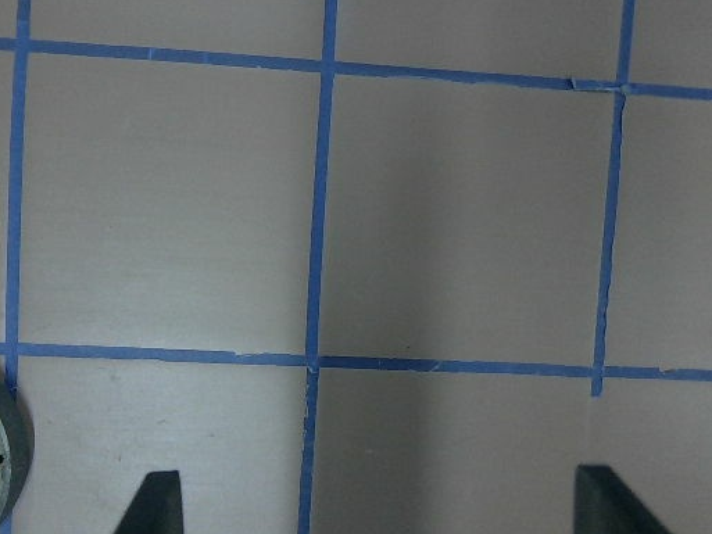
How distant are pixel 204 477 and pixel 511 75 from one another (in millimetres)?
418

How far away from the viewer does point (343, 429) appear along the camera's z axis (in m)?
0.540

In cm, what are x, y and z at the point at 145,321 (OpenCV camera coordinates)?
(-17.1, 4.4, 51.5)

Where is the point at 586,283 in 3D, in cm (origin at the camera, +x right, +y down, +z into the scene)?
(19.4, 1.4, 55.5)

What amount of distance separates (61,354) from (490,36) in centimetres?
43.5

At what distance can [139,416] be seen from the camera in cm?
52.0

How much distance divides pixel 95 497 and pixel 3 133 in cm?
30.2

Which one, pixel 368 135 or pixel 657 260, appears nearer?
pixel 368 135

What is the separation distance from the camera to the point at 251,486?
1.753ft

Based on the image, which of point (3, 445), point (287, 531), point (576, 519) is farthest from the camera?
point (287, 531)

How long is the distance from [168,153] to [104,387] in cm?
19.7

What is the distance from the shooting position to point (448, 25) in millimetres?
526

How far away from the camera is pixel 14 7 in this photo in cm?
48.7

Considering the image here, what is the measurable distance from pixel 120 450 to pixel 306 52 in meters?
0.358

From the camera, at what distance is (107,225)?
0.507 meters

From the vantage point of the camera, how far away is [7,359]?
0.505 meters

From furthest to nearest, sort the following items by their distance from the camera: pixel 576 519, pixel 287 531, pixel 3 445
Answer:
pixel 287 531 > pixel 3 445 > pixel 576 519

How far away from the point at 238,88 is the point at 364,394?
10.70 inches

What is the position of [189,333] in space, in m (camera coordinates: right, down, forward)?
(-0.136, 0.054, 0.520)

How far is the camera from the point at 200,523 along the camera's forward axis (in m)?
0.532

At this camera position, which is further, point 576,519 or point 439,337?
point 439,337

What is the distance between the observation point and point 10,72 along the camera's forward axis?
1.608 feet

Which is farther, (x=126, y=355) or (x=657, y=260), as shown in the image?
(x=657, y=260)
